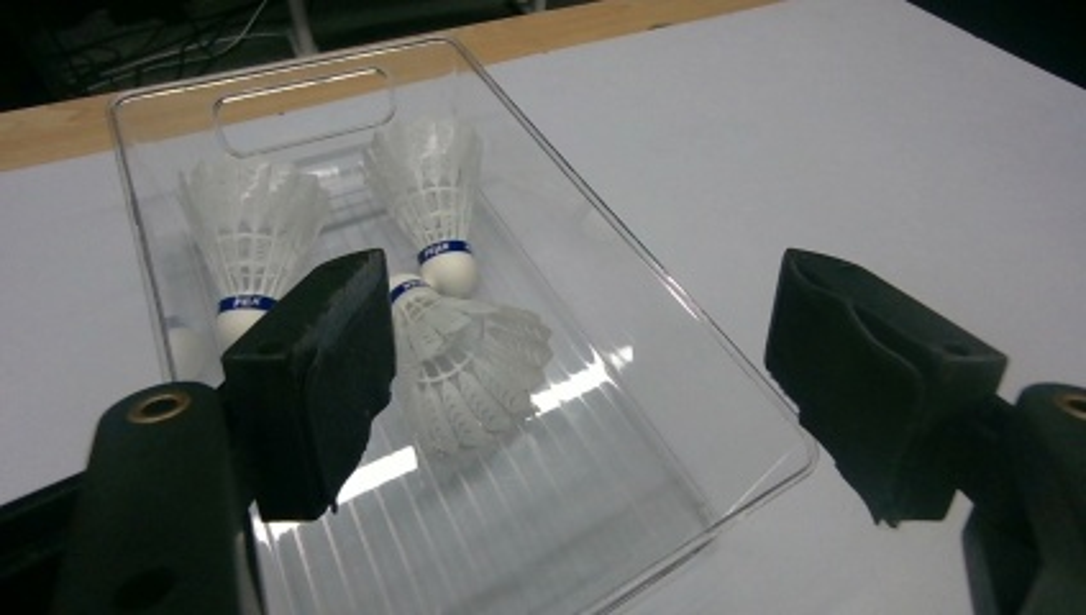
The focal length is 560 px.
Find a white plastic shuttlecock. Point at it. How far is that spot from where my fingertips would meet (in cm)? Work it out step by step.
Where the fingertips would meet: pixel (592, 317), depth: about 11.2 cm
White plastic shuttlecock: pixel (257, 208), depth: about 23.3 cm
Forward = object depth - fingertip depth = 23.3 - 11.2 = 12.1 cm
Right of the fingertips: about -13.0 cm
Down from the fingertips: about -4.4 cm
Total distance = sqrt(forward^2 + right^2 + down^2) = sqrt(12.1^2 + (-13.0)^2 + (-4.4)^2) = 18.3 cm
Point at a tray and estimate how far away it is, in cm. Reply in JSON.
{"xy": [536, 526], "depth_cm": 21.0}
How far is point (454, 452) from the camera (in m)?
0.224
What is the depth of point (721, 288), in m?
0.297
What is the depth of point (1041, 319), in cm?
30.4
